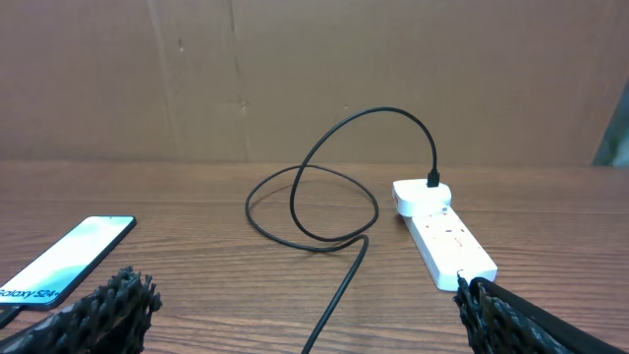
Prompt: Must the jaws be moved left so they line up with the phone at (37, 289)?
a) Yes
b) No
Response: a

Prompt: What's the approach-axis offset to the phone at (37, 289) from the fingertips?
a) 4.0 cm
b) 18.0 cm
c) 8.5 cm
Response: b

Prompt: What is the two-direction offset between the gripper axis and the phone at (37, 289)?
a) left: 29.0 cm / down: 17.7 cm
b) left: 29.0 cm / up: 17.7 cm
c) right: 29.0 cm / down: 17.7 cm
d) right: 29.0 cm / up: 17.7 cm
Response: a

